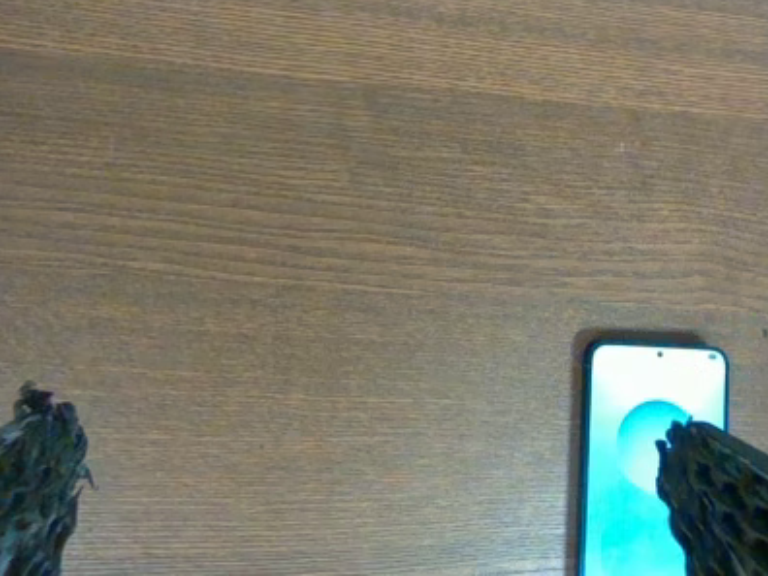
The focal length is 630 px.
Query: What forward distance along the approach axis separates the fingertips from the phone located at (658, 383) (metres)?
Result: Roughly 0.184 metres
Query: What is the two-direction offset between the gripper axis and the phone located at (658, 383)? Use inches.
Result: 5.5 inches to the right, then 5.5 inches down
